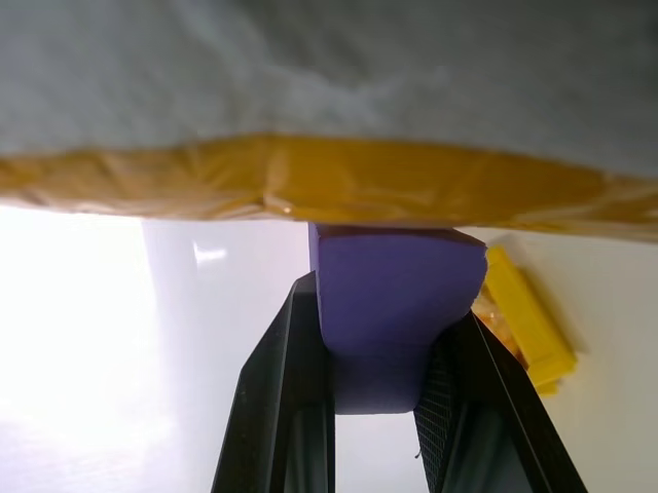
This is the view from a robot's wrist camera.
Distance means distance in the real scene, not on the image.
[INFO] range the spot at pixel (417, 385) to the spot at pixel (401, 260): 3.2 centimetres
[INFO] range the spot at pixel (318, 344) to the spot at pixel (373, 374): 1.5 centimetres
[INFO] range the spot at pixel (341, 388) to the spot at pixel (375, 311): 2.1 centimetres
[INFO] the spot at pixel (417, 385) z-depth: 7.9 centimetres
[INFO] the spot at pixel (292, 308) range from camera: 7.4 centimetres
